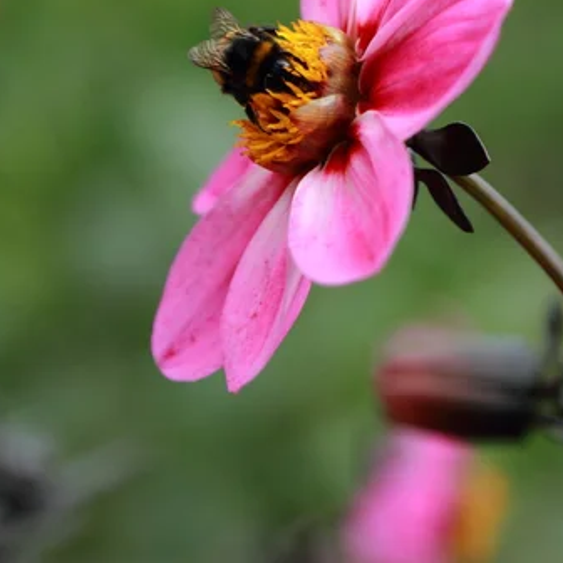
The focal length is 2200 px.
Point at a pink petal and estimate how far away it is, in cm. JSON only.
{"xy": [262, 299], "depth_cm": 28.5}
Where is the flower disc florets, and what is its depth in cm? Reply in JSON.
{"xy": [302, 99], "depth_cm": 30.9}
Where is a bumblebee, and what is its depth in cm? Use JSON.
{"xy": [243, 59], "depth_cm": 31.0}
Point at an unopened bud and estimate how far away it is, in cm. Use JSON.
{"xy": [461, 384], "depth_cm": 34.6}
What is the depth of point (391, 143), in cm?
27.8
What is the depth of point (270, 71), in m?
0.31
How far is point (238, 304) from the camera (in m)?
0.29
